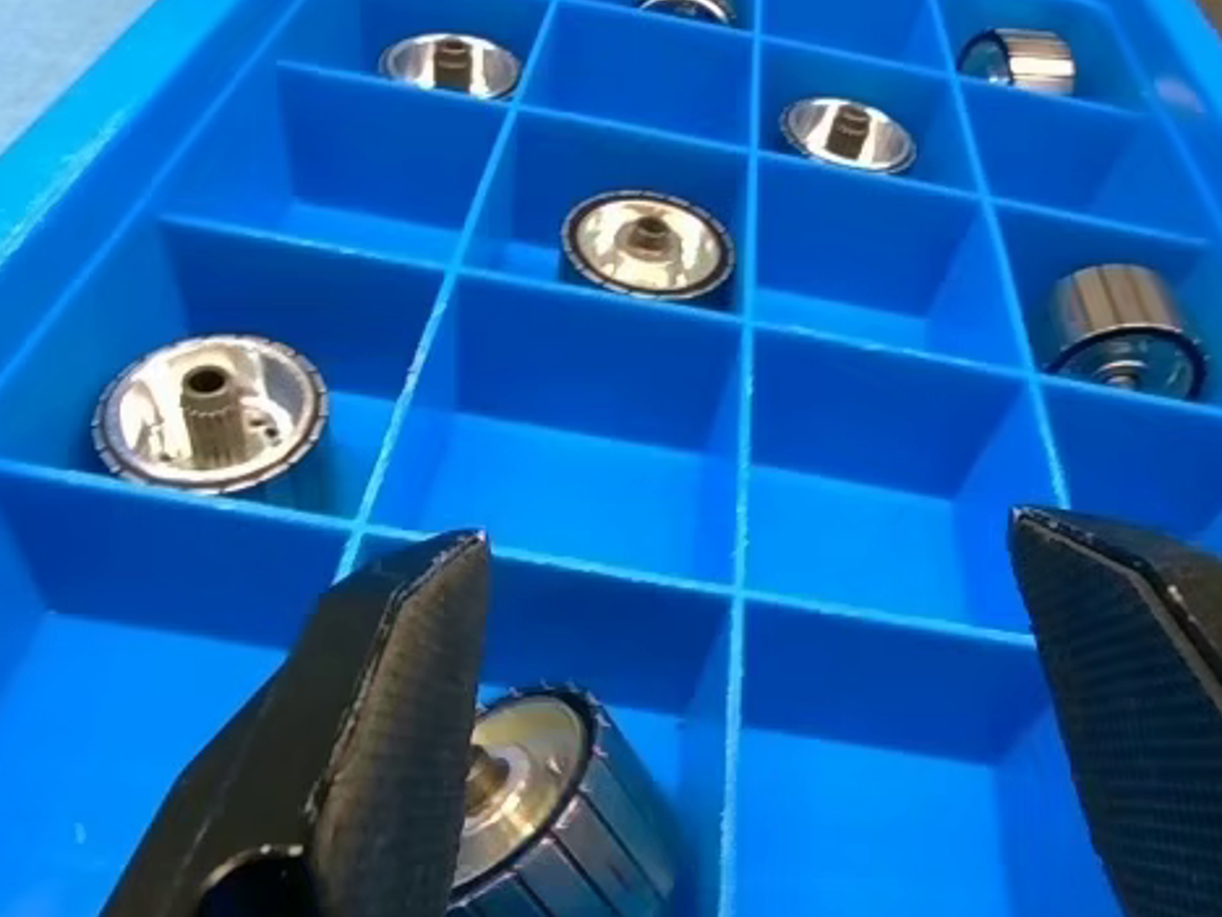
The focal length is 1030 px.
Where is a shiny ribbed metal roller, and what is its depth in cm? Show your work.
Position in the image: (1118, 333)
Opposite edges: (1048, 313), (1194, 338)
Size in the image = sqrt((1194 - 1048)**2 + (338 - 313)**2) = 148 px
Physical size ~ 2.7 cm
Depth = focal length * physical size / size in the image = 1030 * 2.7 / 148 = 18.8 cm
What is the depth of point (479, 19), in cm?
23.7
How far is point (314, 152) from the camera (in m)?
0.214
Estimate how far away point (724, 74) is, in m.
0.241
